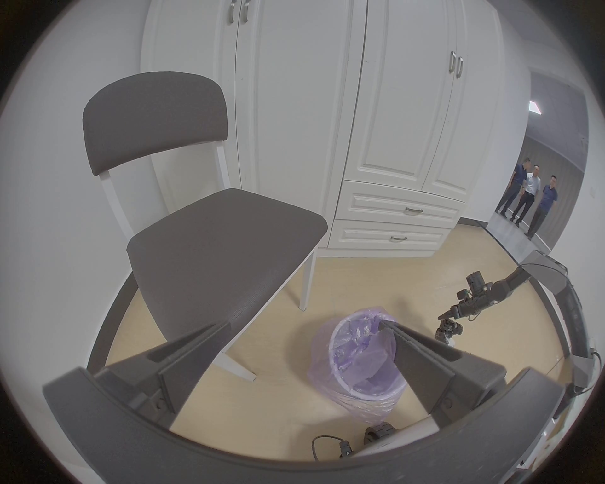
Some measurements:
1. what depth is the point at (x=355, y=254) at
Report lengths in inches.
35.7
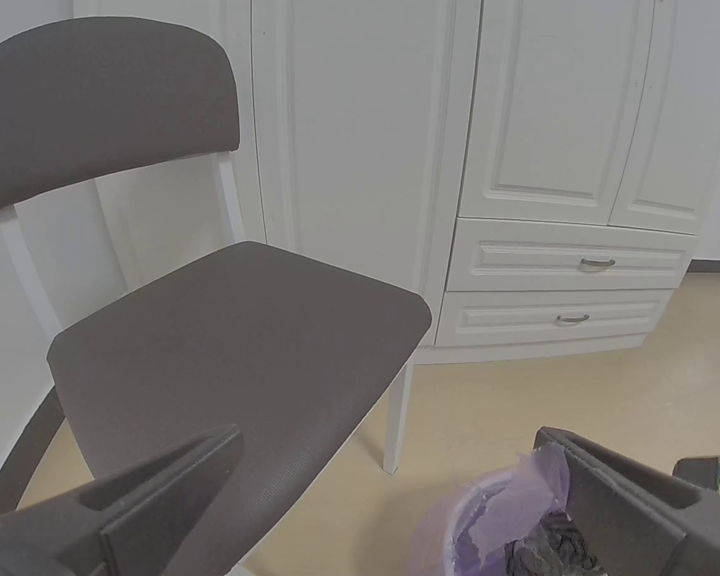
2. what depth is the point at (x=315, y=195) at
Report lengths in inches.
24.5
